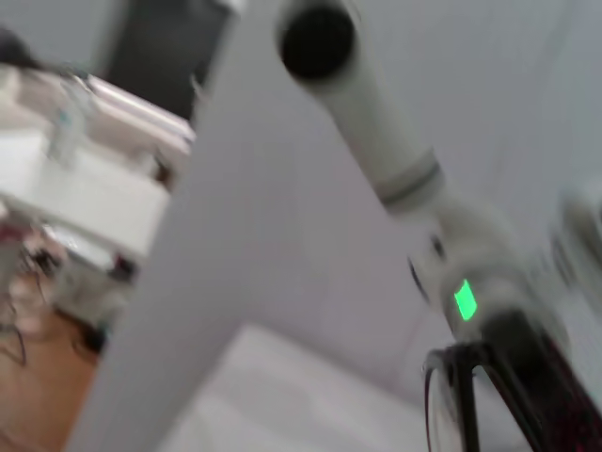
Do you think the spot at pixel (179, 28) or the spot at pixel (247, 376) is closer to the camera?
The spot at pixel (247, 376).

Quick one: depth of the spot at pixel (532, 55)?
0.695 meters.

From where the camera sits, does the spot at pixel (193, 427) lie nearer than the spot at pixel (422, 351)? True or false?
True.

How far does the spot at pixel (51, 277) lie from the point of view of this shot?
1.782 meters.

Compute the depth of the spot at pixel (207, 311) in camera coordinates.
0.782 meters.

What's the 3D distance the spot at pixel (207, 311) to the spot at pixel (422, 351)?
0.295 meters.

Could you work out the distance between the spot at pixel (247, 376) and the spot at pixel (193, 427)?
0.139 meters.

